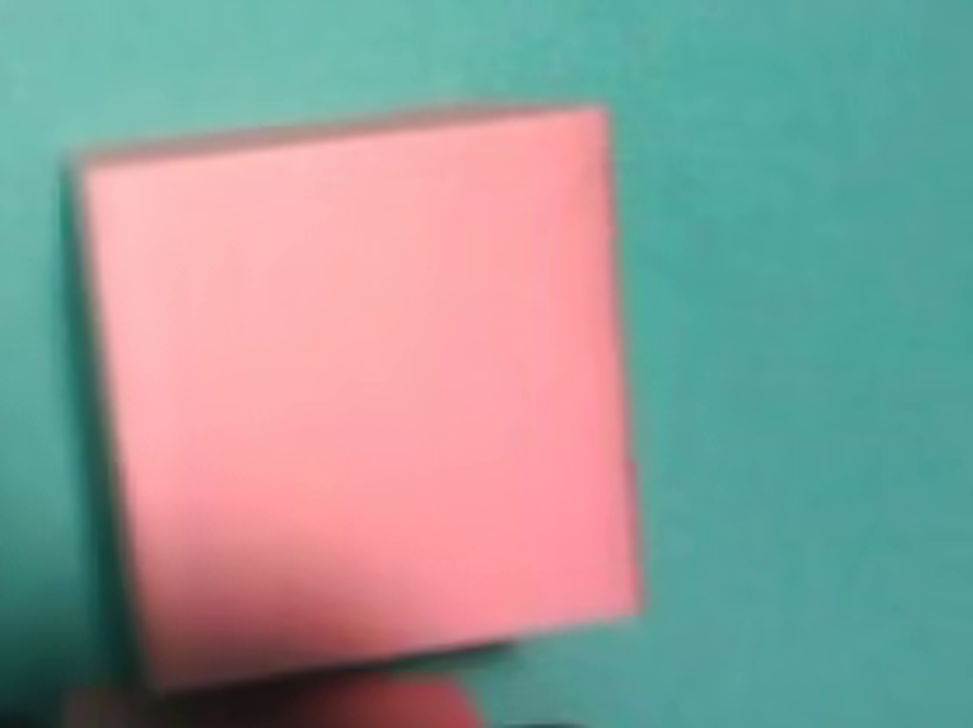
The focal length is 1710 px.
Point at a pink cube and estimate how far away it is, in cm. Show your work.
Pixel: (362, 320)
Edge pixels: (339, 126), (405, 654)
Apparent span = √((405 - 339)² + (654 - 126)²) = 532 px
True span ≈ 3.0 cm
Distance = focal length × true span / apparent span = 1710 × 3.0 / 532 = 9.6 cm
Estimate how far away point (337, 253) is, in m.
0.092
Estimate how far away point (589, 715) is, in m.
0.131
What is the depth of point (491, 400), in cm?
9.5
